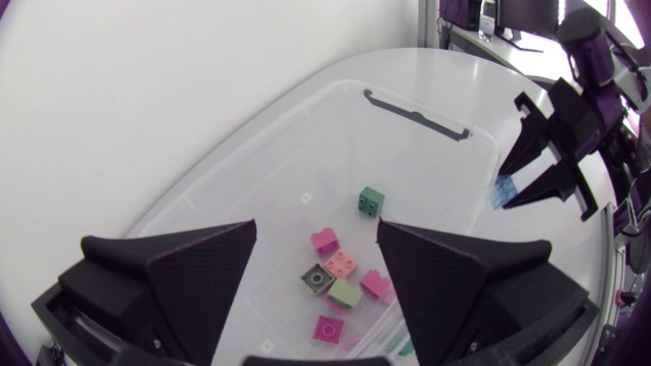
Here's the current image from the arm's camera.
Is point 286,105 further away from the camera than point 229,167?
Yes.
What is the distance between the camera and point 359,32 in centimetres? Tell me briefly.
Depth: 76.0 centimeters.
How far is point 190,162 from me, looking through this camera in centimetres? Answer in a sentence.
Point 190,162 sits about 46.6 centimeters away.
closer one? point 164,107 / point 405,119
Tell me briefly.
Point 405,119, it seems.
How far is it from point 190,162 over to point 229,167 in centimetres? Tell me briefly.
Roughly 34.1 centimeters in a straight line.
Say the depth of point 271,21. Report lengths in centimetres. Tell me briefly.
Estimated at 47.5 centimeters.
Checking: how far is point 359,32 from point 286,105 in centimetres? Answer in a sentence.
It comes to 47.3 centimeters.
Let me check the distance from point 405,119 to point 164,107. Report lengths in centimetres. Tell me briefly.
42.3 centimeters or so.
